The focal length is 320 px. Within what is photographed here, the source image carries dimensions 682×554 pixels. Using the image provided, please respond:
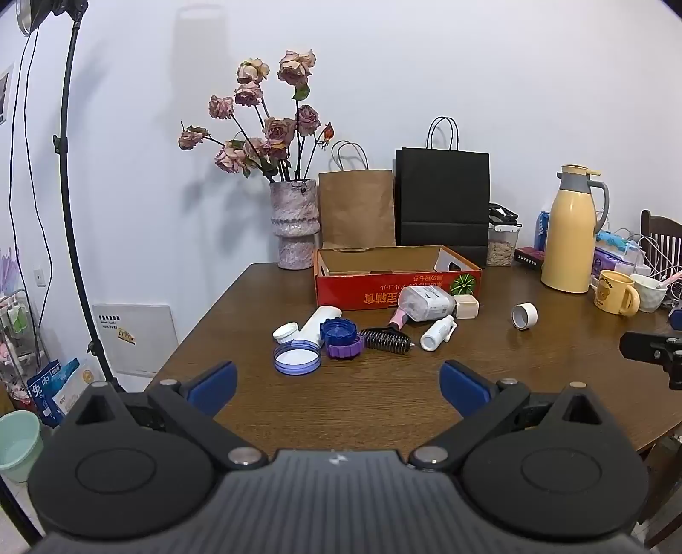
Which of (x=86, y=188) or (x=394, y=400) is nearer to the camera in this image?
(x=394, y=400)

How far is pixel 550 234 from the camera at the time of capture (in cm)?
67.1

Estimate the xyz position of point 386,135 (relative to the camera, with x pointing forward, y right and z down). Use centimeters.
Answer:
(85.1, 13.7, -43.6)

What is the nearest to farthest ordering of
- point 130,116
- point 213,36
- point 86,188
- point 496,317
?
point 496,317, point 213,36, point 130,116, point 86,188

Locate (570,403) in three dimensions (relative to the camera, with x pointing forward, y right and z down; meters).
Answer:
(0.070, 0.068, 0.035)

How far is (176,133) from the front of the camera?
84.7 centimetres

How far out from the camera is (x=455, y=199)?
2.619 feet

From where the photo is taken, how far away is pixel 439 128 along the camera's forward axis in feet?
2.749

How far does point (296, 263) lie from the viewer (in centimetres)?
86.5

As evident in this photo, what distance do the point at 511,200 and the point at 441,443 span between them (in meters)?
1.042

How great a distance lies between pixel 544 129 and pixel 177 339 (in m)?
1.514

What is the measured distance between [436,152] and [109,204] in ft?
3.657

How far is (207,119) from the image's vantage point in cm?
83.6

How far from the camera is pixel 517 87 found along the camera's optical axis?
77.1 centimetres

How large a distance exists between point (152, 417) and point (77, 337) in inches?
62.23

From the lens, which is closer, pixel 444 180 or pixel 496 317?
pixel 496 317

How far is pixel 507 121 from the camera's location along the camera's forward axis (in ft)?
2.674

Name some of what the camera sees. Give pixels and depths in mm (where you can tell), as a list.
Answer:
- black bag (442, 200): 802 mm
- white spray bottle (437, 333): 455 mm
- light stand (67, 213)
- clear square bottle (426, 303)
- clear blue lid (297, 359)
- purple cap (345, 351): 435 mm
